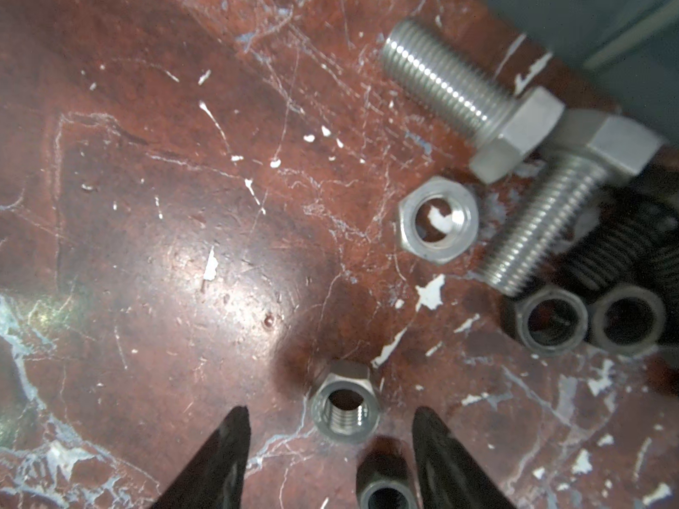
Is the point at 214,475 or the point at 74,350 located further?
the point at 74,350

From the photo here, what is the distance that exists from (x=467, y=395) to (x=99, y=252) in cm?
15.3

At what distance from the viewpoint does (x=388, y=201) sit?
4.02 inches

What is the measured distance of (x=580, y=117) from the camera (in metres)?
0.08

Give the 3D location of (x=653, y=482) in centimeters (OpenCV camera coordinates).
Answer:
(11.4, 7.8, 10.9)

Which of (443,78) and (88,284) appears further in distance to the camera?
(88,284)

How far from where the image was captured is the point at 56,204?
11.1cm

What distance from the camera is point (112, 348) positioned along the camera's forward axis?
0.384ft

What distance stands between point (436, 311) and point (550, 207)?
0.151 ft

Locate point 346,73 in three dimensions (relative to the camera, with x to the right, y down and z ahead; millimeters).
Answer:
(2, -57, 98)

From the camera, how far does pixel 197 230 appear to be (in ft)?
0.35

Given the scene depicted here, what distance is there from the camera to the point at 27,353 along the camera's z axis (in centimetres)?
12.0

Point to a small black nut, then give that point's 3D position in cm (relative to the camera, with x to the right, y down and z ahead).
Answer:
[387,487], at (1.7, 7.8, 10.3)

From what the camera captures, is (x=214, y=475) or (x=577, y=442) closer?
(x=214, y=475)

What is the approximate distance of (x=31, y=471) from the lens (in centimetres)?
12.8

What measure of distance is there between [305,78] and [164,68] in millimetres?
52

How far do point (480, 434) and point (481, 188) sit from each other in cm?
8.6

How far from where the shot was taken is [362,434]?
104 millimetres
